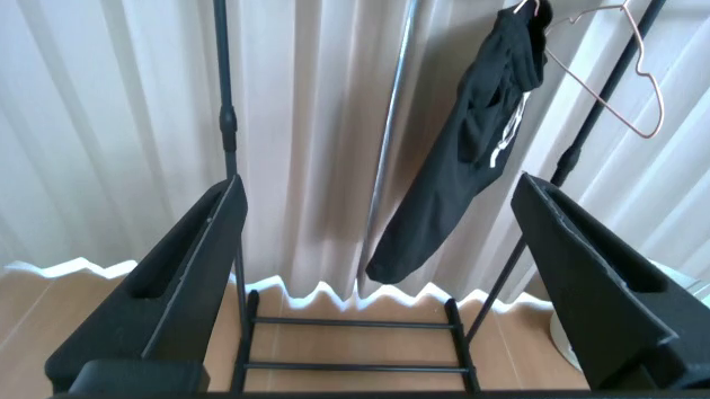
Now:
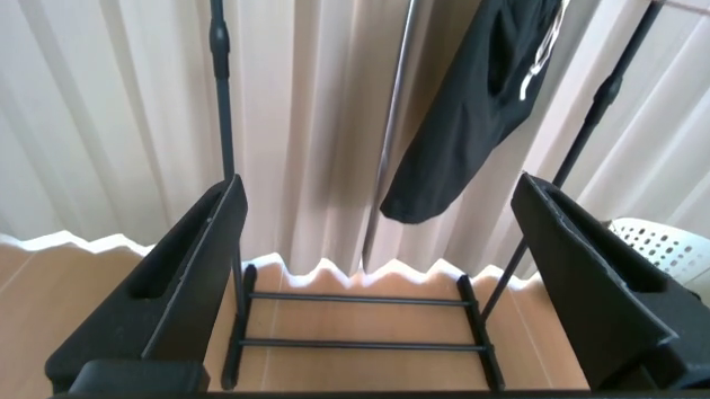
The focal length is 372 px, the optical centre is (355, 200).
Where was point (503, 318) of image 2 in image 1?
[486, 341]
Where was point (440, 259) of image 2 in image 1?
[429, 283]
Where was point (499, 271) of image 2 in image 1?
[484, 294]
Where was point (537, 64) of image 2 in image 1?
[504, 141]
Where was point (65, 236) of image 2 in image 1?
[80, 262]
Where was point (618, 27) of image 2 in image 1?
[586, 88]
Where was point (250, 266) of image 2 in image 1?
[253, 291]
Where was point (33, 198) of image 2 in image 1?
[53, 231]
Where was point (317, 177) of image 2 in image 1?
[314, 216]
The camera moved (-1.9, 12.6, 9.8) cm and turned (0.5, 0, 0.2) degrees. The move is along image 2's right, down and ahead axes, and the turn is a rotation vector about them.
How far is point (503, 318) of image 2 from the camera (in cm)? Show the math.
Same point in image 1: (486, 341)
Lens distortion: small
Without the rotation = (486, 341) rotated by (-0.5, 0, -0.2) degrees = (487, 344)
Disparity in y = 344 - 318 = 26 px
Pixels from centre = 344 - 200 = 144 px
Depth = (focal length * move down - pixels from centre * move ahead) / disparity = (372 * 12.6 - 144 * 9.8) / 26 = (4687.2 - 1411.2) / 26 = 3276 / 26 = 126.0 cm
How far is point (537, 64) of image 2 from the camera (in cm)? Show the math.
Same point in image 1: (504, 141)
Lens distortion: small
Without the rotation = (504, 141) rotated by (-0.5, 0, -0.2) degrees = (504, 144)
Disparity in y = 144 - 64 = 80 px
Pixels from centre = 144 - 200 = -56 px
Depth = (focal length * move down - pixels from centre * move ahead) / disparity = (372 * 12.6 - (-56) * 9.8) / 80 = (4687.2 - (-548.8)) / 80 = 5236 / 80 = 65.5 cm
